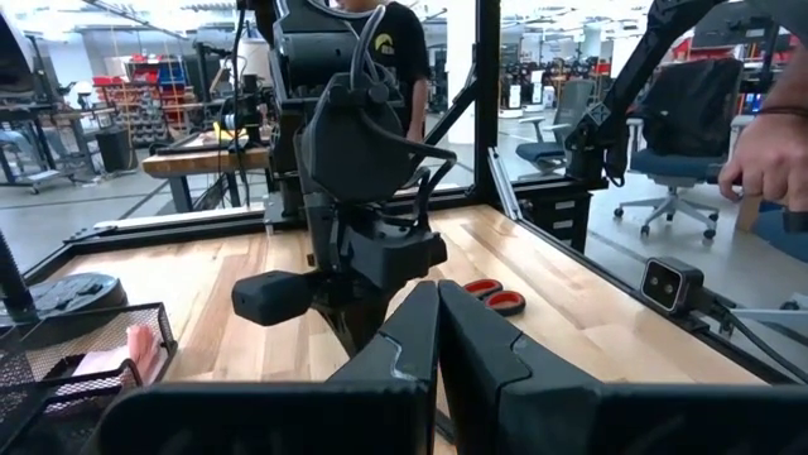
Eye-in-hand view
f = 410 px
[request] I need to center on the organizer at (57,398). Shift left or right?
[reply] left
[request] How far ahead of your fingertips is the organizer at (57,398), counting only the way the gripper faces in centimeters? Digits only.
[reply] 14.3
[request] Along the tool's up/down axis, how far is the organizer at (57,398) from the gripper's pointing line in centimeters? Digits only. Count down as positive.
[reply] +16.4
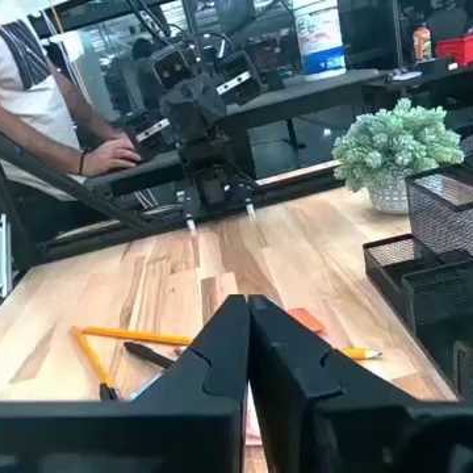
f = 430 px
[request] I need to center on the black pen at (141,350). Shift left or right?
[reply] left
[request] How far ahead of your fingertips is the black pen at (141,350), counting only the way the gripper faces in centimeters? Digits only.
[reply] 27.1
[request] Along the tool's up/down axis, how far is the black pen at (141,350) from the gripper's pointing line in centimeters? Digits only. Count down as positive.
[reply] +20.1
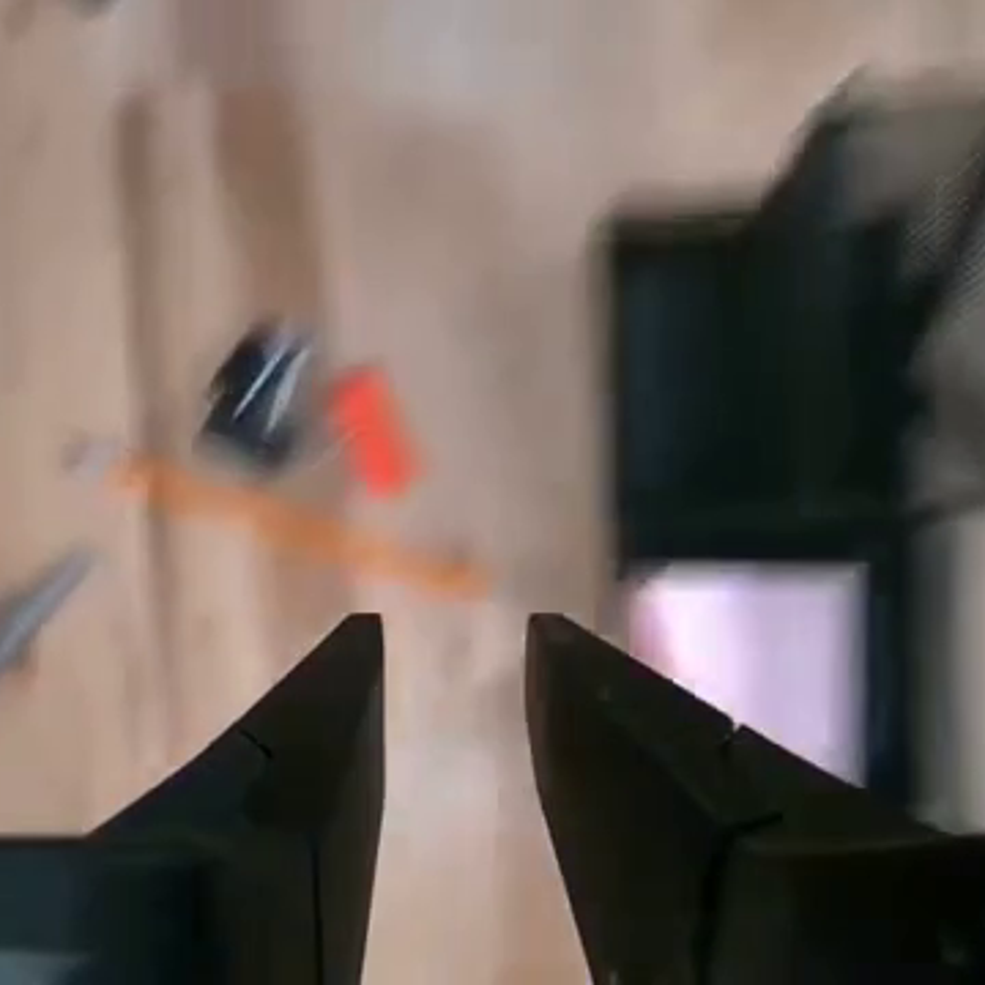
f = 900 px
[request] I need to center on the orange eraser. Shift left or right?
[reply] left
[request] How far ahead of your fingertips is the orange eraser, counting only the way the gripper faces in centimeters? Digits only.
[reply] 23.7
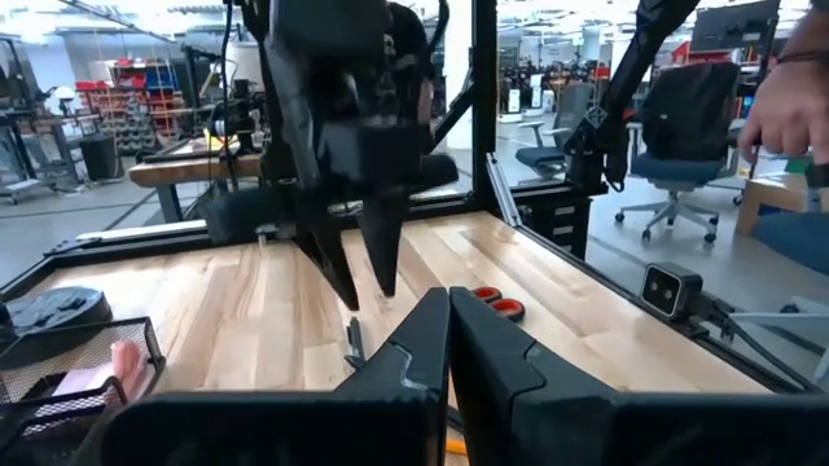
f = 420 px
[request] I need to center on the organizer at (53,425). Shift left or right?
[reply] left
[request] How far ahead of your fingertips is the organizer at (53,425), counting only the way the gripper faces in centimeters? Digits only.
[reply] 13.8
